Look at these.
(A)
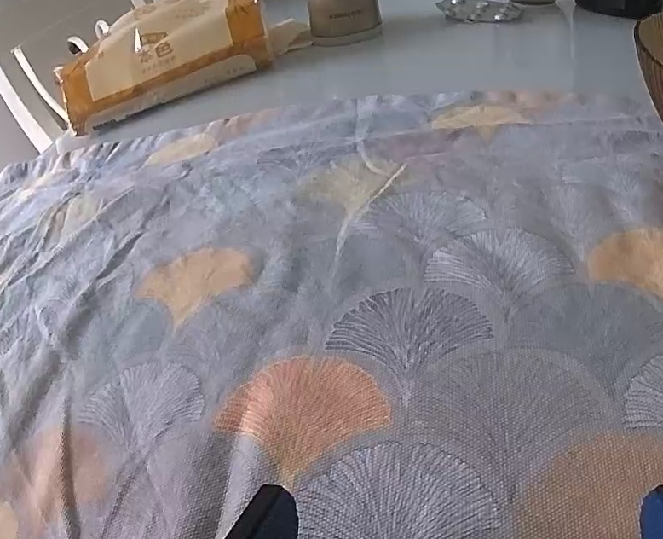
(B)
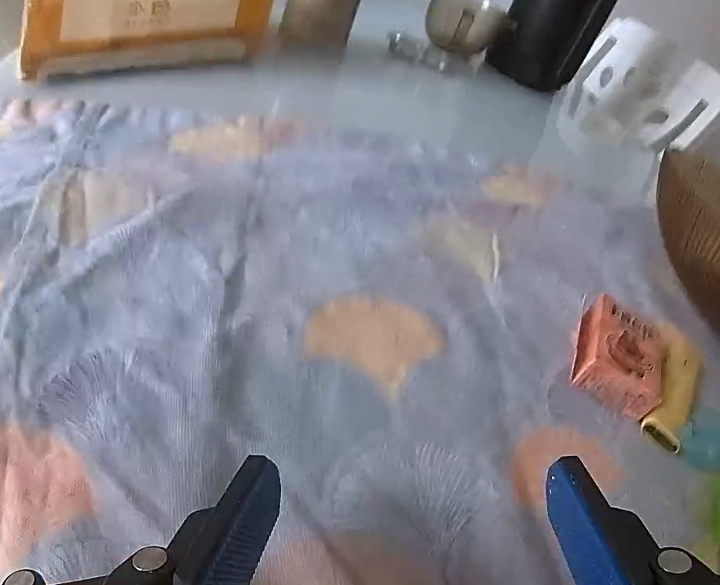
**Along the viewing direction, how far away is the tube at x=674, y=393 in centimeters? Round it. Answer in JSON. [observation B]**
{"result_cm": 20}

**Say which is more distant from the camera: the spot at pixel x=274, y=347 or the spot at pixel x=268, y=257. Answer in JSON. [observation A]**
{"result": "spot at pixel x=268, y=257"}

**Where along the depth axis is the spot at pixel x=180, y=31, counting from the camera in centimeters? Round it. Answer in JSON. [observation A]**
{"result_cm": 42}

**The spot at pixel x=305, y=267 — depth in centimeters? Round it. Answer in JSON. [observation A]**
{"result_cm": 21}

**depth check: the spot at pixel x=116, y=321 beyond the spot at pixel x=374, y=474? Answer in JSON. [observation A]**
{"result": true}

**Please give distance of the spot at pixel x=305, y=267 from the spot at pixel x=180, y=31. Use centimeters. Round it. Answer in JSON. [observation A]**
{"result_cm": 32}

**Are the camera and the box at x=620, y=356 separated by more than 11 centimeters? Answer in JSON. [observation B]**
{"result": true}

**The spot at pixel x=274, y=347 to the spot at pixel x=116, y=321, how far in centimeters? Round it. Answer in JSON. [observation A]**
{"result_cm": 8}

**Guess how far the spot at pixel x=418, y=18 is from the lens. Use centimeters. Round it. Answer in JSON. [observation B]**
{"result_cm": 68}

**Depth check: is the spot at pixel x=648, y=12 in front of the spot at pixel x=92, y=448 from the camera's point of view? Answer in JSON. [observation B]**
{"result": false}

